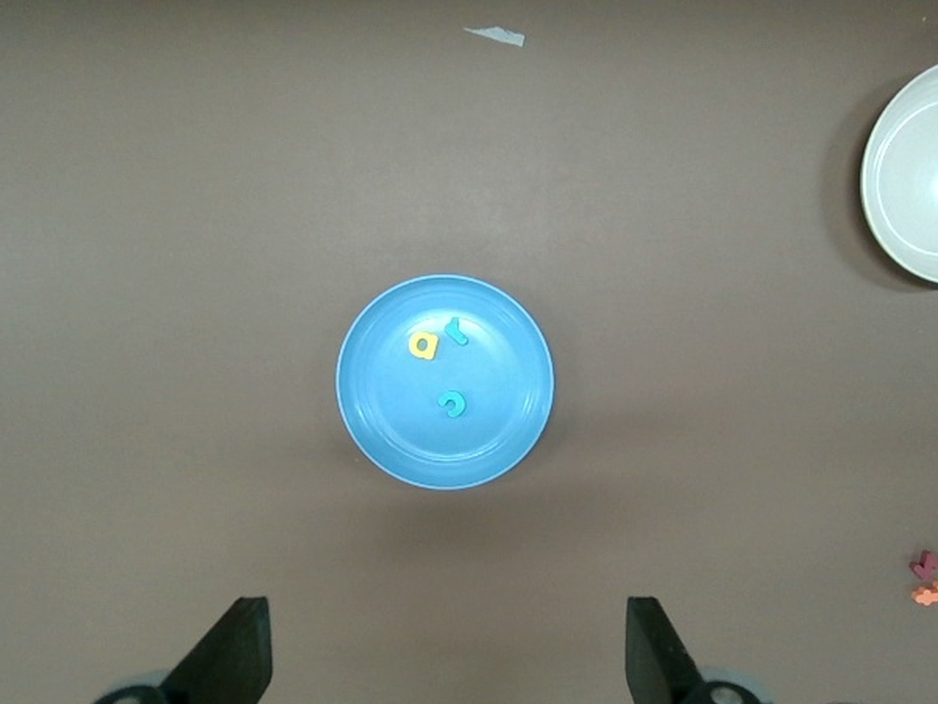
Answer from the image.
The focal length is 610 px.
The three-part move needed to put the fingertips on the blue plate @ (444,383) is 0.03 metres to the left, 0.02 metres up and 0.41 metres forward.
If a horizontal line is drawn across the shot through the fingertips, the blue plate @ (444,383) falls above it.
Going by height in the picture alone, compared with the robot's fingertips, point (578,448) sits higher.
